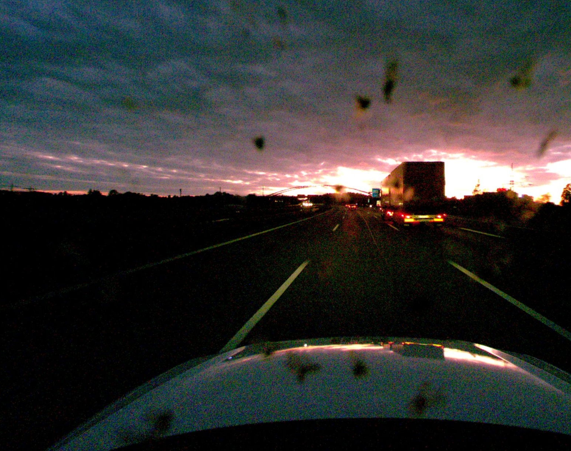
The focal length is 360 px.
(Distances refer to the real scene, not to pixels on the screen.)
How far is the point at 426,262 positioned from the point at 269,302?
4.59m

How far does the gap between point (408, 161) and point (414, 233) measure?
4521mm

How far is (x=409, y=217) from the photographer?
19333 mm

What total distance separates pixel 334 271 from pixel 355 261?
1.44m

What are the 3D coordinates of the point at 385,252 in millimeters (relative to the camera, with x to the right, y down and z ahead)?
(3008, 825, 10634)

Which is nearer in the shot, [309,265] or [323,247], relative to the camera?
[309,265]

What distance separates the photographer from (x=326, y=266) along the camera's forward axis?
876 cm

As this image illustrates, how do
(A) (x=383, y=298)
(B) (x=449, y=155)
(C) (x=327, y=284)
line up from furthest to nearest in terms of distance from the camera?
(B) (x=449, y=155) > (C) (x=327, y=284) > (A) (x=383, y=298)

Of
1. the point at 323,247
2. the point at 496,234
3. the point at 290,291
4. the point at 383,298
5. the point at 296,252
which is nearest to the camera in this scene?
the point at 383,298

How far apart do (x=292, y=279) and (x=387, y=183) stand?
24.2m

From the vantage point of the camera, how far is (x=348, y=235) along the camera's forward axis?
16355 millimetres

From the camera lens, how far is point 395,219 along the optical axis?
1000 inches

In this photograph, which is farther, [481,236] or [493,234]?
[493,234]

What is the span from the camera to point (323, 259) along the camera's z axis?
9.85 metres

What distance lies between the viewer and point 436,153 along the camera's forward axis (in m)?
18.7

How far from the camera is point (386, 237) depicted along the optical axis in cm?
1506

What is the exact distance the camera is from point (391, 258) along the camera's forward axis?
366 inches

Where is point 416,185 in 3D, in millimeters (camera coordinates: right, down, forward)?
(7239, -2182, 18951)

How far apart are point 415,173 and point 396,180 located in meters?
4.20

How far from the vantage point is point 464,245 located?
37.3 ft

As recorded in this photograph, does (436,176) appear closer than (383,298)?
No

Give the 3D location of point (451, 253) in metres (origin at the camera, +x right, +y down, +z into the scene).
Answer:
(4.71, 0.82, 9.68)

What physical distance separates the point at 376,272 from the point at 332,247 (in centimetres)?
499
